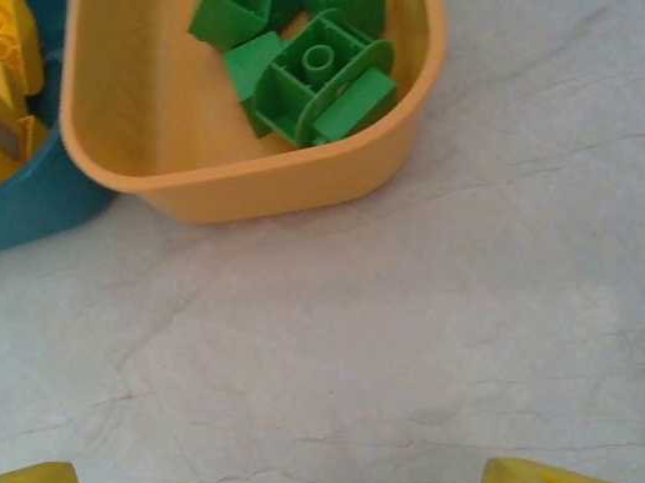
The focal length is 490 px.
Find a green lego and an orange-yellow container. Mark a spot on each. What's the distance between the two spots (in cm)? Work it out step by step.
Green lego: at (319, 65), depth ~ 22.2 cm
Orange-yellow container: at (155, 125), depth ~ 27.7 cm
Difference across the image ~ 8.7 cm
Depth difference = 27.7 - 22.2 = 5.5 cm
Total distance = sqrt(difference across the image**2 + depth difference**2) = sqrt(8.7**2 + 5.5**2) = 10.3 cm
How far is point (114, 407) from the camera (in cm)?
25.0
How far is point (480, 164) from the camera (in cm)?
22.7
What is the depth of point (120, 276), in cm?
26.9
